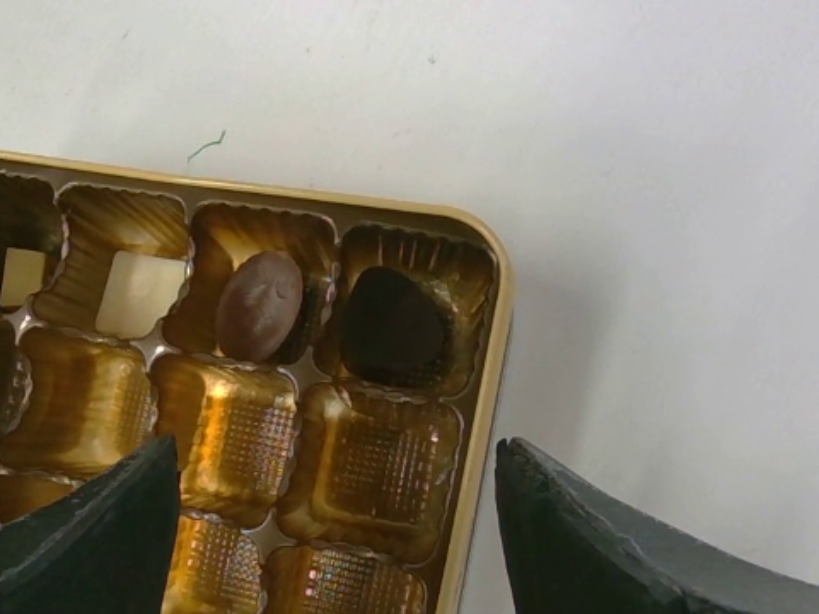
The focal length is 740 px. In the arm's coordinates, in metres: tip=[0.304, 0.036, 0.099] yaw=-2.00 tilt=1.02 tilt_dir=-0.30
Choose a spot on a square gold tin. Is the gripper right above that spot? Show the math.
Square gold tin: at (333, 459)
Where the gripper would land: (394, 454)
Error right in the picture: about -0.019 m
Error up in the picture: about -0.001 m
Picture right, in the arm's axes = (cos(yaw), sin(yaw)) = (cos(-2.00), sin(-2.00)) = (-0.416, -0.909)
Picture up, in the arm's axes = (-sin(yaw), cos(yaw)) = (0.909, -0.416)
Move = error right * picture right + error up * picture up = -0.019 * (-0.416, -0.909) + (-0.001) * (0.909, -0.416) = (0.007, 0.018) m
Goal = tip + move = (0.304, 0.036) + (0.007, 0.018) = (0.311, 0.054) m
Length of the move = sqrt(0.007^2 + 0.018^2) = 0.019 m
Lined up (within 0.02 m)? 0.019 < 0.02, so yes
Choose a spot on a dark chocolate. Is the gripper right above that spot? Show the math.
Dark chocolate: at (258, 307)
Where the gripper would land: (394, 454)
Error right in the picture: about -0.037 m
Error up in the picture: about 0.044 m
Picture right, in the arm's axes = (cos(yaw), sin(yaw)) = (cos(-2.00), sin(-2.00)) = (-0.416, -0.909)
Picture up, in the arm's axes = (-sin(yaw), cos(yaw)) = (0.909, -0.416)
Move = error right * picture right + error up * picture up = -0.037 * (-0.416, -0.909) + 0.044 * (0.909, -0.416) = (0.055, 0.015) m
Goal = tip + move = (0.304, 0.036) + (0.055, 0.015) = (0.359, 0.051) m
Length of the move = sqrt(0.055^2 + 0.015^2) = 0.057 m
Lined up (within 0.02 m)? 0.057 >= 0.02, so no
